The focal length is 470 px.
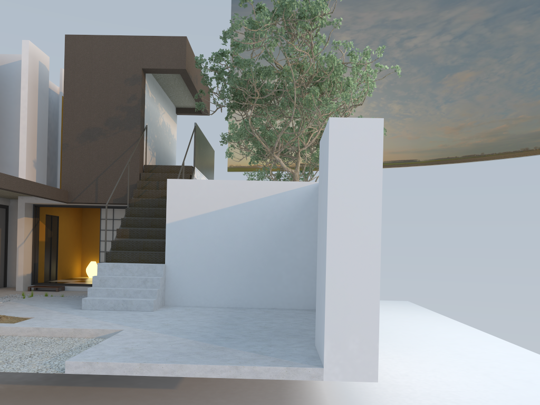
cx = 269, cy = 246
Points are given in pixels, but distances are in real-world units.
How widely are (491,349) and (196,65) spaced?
8.15m

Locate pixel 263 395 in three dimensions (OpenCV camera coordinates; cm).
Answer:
(-7, 183, 572)

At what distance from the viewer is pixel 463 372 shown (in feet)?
23.2

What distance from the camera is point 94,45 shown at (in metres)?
10.4

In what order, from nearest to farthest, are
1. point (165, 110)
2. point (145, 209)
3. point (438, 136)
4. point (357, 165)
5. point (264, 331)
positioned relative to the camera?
1. point (357, 165)
2. point (264, 331)
3. point (145, 209)
4. point (165, 110)
5. point (438, 136)

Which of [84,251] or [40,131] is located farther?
[84,251]

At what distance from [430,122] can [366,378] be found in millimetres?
18005

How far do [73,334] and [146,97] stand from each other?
675 cm

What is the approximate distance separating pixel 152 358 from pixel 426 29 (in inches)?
800

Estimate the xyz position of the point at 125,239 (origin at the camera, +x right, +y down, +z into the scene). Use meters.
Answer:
(-2.77, -0.14, 8.91)

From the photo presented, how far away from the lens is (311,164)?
647 inches

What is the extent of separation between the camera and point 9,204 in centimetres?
1156

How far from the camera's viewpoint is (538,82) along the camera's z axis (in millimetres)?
17288

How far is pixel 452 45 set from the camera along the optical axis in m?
19.4

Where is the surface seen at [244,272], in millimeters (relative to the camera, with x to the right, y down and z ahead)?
(-451, 465, 8201)

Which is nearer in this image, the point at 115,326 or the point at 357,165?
the point at 357,165

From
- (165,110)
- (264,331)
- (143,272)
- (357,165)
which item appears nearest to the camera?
(357,165)

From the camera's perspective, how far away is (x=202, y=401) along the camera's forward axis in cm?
546

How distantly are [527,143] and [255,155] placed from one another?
33.9 feet

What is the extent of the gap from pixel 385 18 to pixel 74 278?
1720 cm

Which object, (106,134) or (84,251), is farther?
(84,251)

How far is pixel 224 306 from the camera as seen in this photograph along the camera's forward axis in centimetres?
821

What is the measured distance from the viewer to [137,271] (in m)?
8.08
